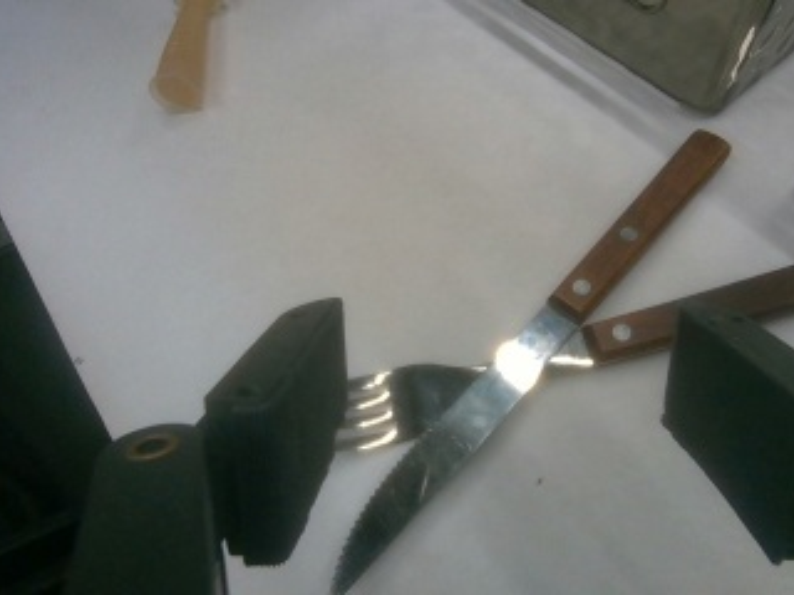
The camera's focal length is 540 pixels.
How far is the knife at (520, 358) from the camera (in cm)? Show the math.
True span ≈ 1.3 cm
Edges: (505, 345), (537, 373)
Span in pixels = √((537 − 505)² + (373 − 345)²) = 43 px
Distance from the camera = focal length × true span / span in pixels = 540 × 1.3 / 43 = 16.3 cm
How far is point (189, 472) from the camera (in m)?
0.061
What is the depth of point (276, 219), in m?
0.211
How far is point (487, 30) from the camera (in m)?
0.253
